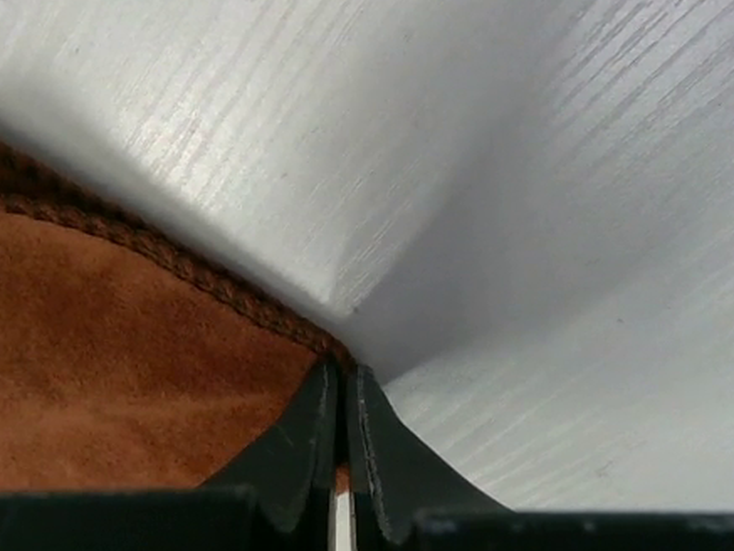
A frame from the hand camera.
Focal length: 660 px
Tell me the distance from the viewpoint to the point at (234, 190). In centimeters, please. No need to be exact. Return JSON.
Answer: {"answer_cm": 13}
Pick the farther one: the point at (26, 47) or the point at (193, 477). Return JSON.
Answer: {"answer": "point at (193, 477)"}
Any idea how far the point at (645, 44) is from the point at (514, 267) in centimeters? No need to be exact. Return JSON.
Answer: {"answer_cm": 4}
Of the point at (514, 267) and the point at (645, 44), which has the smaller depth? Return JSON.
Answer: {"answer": "point at (645, 44)"}
